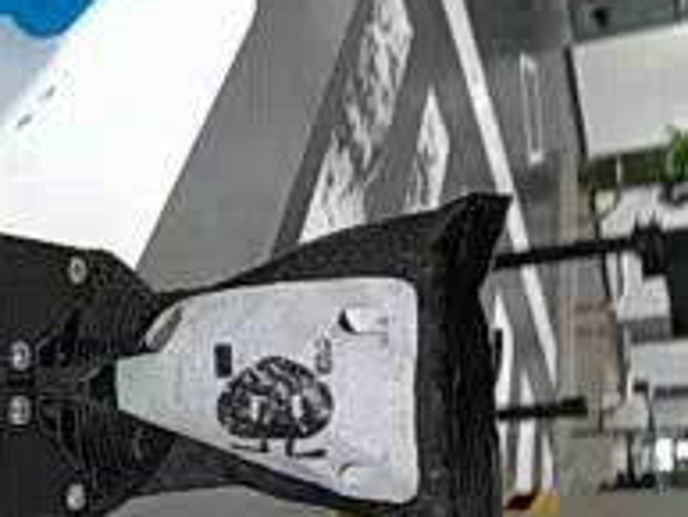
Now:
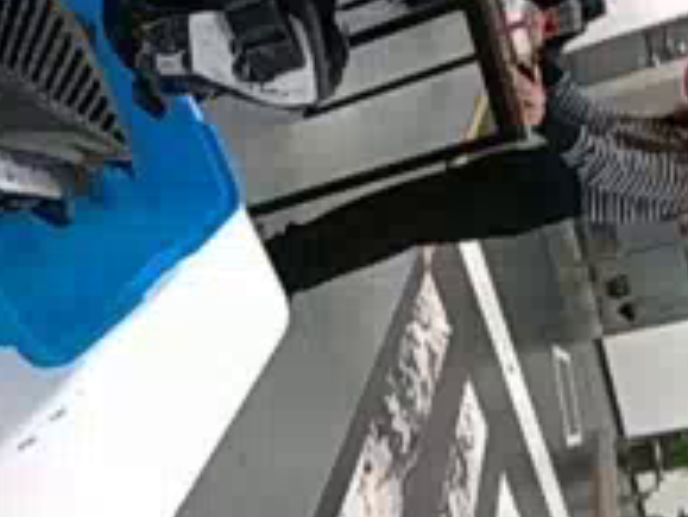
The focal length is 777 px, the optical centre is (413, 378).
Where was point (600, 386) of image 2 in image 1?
[566, 102]
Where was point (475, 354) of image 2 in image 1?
[438, 61]
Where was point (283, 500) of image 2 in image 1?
[247, 212]
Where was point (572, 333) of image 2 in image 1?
[541, 39]
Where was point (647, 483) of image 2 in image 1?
[605, 203]
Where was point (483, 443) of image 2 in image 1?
[444, 159]
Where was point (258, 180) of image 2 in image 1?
out of view
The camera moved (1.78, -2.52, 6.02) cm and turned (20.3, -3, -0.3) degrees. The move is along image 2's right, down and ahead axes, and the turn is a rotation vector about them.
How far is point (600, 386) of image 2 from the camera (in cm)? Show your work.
In image 1: (566, 102)
Lens distortion: small
Corrected for the turn = (566, 102) rotated by (-20.3, 3, 0.3) degrees = (600, 388)
Parallax in y = 388 - 386 = 2 px, too small to triangulate
Estimated depth ~ 816.6 cm
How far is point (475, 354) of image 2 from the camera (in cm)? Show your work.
In image 1: (438, 61)
Lens distortion: small
Corrected for the turn = (438, 61) rotated by (-20.3, 3, 0.3) degrees = (477, 352)
Parallax in x = 477 - 475 = 2 px, too small to triangulate
Estimated depth ~ 489.6 cm
